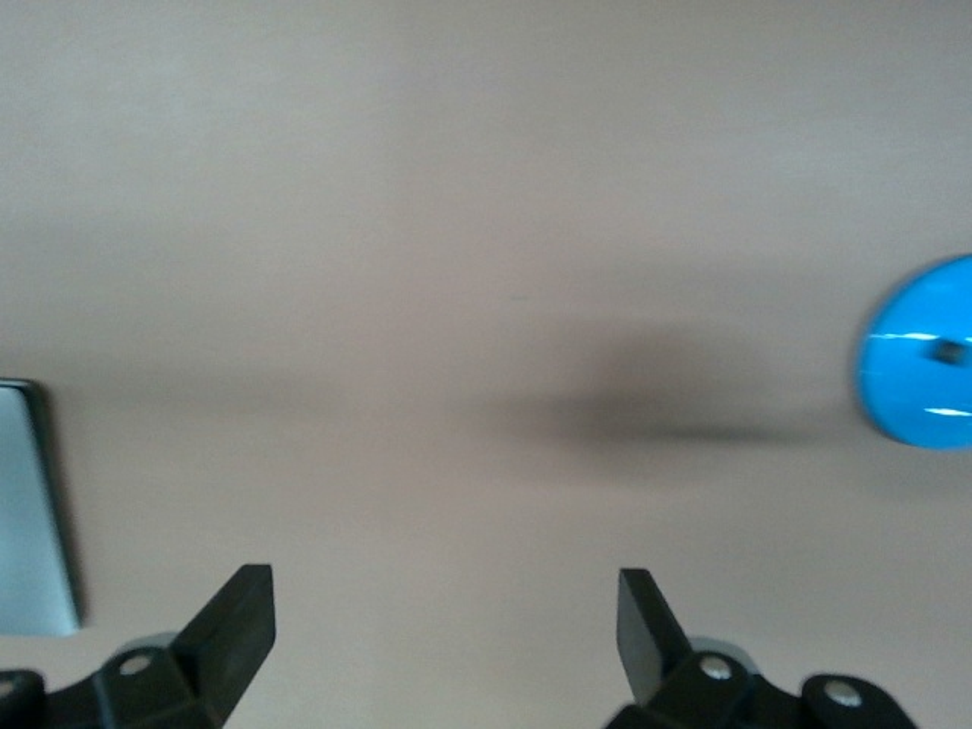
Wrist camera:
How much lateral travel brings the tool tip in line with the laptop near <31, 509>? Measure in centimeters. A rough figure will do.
32 cm left to line up with the laptop near <31, 509>.

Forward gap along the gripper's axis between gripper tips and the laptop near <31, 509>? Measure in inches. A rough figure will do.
The laptop near <31, 509>: 10 in.

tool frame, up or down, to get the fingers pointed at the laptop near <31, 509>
In the tool frame, the vertical direction toward the laptop near <31, 509> is down.

